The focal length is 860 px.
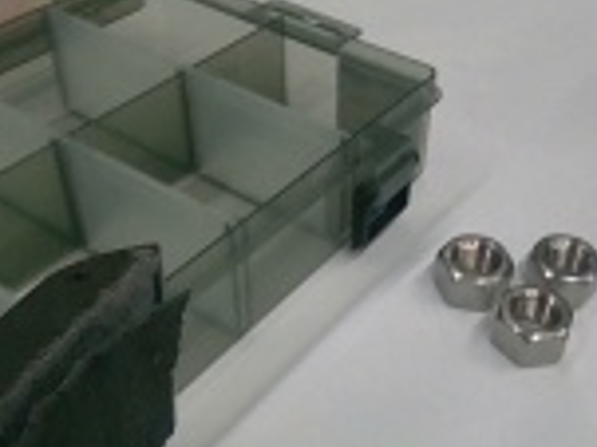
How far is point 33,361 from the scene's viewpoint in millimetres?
73

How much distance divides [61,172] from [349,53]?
10.4 cm

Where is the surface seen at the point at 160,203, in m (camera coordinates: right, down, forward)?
(-0.035, -0.005, 0.234)

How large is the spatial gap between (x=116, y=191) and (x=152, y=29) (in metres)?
0.125

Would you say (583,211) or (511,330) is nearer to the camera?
(511,330)

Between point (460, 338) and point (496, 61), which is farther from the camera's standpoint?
point (496, 61)

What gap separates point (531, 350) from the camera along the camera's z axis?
23.4 cm

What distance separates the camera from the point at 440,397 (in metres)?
0.231

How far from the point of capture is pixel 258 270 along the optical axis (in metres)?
0.235

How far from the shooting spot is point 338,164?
24.4 cm

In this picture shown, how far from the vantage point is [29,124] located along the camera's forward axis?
257mm

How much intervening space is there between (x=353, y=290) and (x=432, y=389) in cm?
4.3

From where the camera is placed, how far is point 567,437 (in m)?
0.219

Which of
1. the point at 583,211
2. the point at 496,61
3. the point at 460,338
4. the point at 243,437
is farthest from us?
the point at 496,61

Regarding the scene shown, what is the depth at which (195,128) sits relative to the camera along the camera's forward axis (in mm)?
290

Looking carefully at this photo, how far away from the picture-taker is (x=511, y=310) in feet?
0.803

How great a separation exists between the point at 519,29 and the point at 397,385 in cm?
22.1

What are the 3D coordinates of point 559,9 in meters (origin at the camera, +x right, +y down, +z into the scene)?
(0.127, -0.104, 0.406)

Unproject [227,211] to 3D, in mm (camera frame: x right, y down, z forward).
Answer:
(-22, -4, 288)

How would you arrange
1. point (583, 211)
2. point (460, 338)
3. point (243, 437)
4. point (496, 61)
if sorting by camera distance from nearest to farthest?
point (243, 437), point (460, 338), point (583, 211), point (496, 61)

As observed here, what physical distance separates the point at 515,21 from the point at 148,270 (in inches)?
13.45

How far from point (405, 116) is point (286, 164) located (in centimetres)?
3.9
